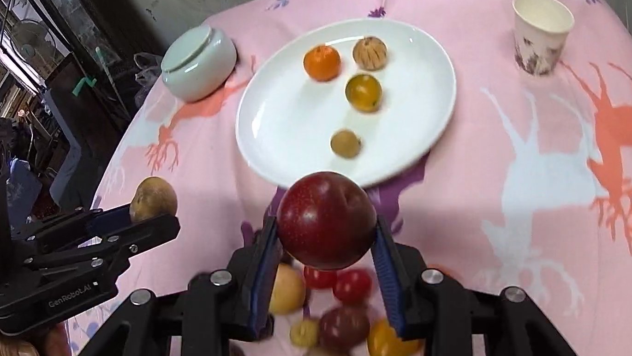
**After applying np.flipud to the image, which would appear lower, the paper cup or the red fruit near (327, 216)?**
The paper cup

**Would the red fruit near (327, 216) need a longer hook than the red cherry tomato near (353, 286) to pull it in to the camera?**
No

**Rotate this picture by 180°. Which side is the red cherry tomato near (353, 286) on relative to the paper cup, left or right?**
Right

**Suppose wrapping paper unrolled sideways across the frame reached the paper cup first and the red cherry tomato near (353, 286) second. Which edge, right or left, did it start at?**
Right

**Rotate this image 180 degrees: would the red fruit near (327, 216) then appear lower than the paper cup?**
No

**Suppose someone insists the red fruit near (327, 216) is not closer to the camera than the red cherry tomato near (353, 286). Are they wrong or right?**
Wrong

